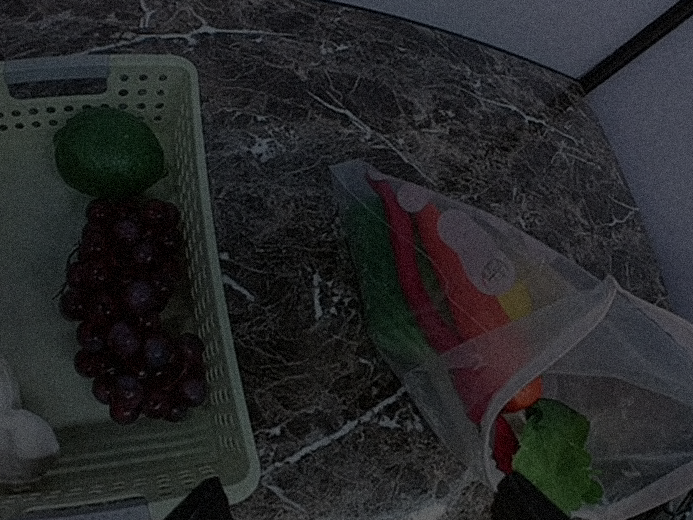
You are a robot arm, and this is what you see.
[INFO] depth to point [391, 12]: 57.2 cm
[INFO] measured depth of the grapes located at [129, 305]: 22.9 cm
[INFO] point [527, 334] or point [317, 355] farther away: Point [317, 355]
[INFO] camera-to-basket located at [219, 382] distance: 25.0 cm
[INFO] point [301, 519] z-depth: 28.6 cm
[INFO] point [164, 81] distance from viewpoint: 28.7 cm
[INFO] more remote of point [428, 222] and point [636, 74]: Point [636, 74]
